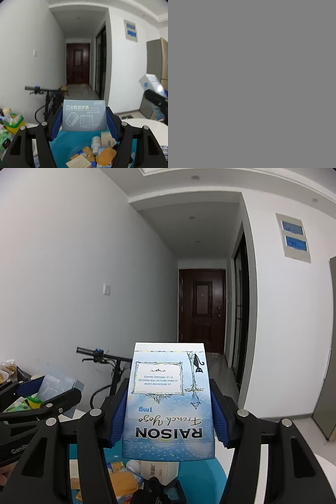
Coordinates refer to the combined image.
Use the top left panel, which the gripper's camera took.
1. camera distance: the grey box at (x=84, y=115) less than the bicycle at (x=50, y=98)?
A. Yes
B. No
A
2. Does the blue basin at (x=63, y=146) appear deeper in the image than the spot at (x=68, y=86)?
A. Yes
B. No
B
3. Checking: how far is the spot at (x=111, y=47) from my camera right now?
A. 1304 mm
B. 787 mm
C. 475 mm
A
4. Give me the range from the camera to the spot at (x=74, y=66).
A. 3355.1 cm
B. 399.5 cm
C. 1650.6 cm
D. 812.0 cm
B
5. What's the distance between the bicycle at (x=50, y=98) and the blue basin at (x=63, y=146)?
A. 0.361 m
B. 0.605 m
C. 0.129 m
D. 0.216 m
B
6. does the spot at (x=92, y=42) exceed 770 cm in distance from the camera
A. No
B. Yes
A
